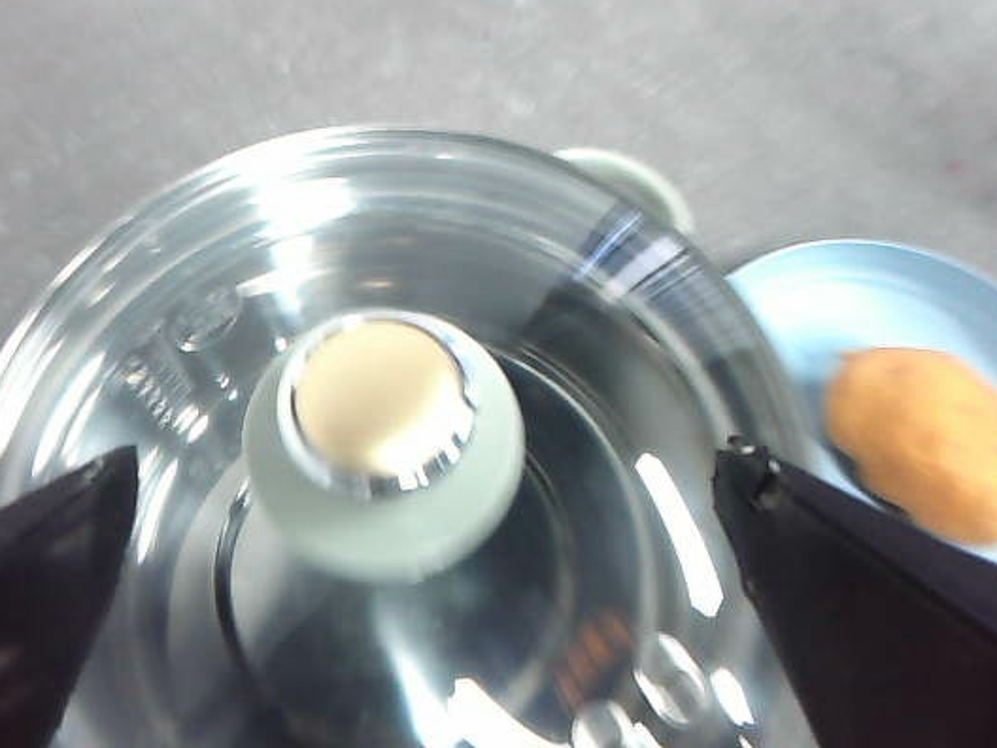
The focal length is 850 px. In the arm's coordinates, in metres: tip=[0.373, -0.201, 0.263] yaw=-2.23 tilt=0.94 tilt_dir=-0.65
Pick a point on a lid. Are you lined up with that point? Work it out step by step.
Lid: at (557, 605)
Spot straight below the gripper: (444, 713)
Offset right in the picture ≈ 0.040 m
Offset up in the picture ≈ 0.025 m
Picture right, in the arm's axes = (cos(yaw), sin(yaw)) = (cos(-2.23), sin(-2.23)) = (-0.612, -0.790)
Picture up, in the arm's axes = (-sin(yaw), cos(yaw)) = (0.790, -0.612)
Move = offset right × picture right + offset up × picture up = 0.040 × (-0.612, -0.790) + 0.025 × (0.790, -0.612) = (-0.005, -0.047) m
New position = tip + move = (0.373, -0.201) + (-0.005, -0.047) = (0.368, -0.248) m
Length of the move = √((-0.005)² + (-0.047)²) = 0.047 m
Lined up (within 0.02 m)? 0.047 ≥ 0.02, so no
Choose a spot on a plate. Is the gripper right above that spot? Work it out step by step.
Plate: at (826, 299)
Spot straight below the gripper: (444, 713)
Offset right in the picture ≈ 0.192 m
Offset up in the picture ≈ 0.183 m
Picture right, in the arm's axes = (cos(yaw), sin(yaw)) = (cos(-2.23), sin(-2.23)) = (-0.612, -0.790)
Picture up, in the arm's axes = (-sin(yaw), cos(yaw)) = (0.790, -0.612)
Move = offset right × picture right + offset up × picture up = 0.192 × (-0.612, -0.790) + 0.183 × (0.790, -0.612) = (0.027, -0.264) m
New position = tip + move = (0.373, -0.201) + (0.027, -0.264) = (0.400, -0.465) m
Length of the move = √(0.027² + (-0.264)²) = 0.265 m
Lined up (within 0.02 m)? 0.265 ≥ 0.02, so no
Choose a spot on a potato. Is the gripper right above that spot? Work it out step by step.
Potato: at (931, 435)
Spot straight below the gripper: (444, 713)
Offset right in the picture ≈ 0.196 m
Offset up in the picture ≈ 0.091 m
Picture right, in the arm's axes = (cos(yaw), sin(yaw)) = (cos(-2.23), sin(-2.23)) = (-0.612, -0.790)
Picture up, in the arm's axes = (-sin(yaw), cos(yaw)) = (0.790, -0.612)
Move = offset right × picture right + offset up × picture up = 0.196 × (-0.612, -0.790) + 0.091 × (0.790, -0.612) = (-0.048, -0.211) m
New position = tip + move = (0.373, -0.201) + (-0.048, -0.211) = (0.325, -0.412) m
Length of the move = √((-0.048)² + (-0.211)²) = 0.216 m
Lined up (within 0.02 m)? 0.216 ≥ 0.02, so no
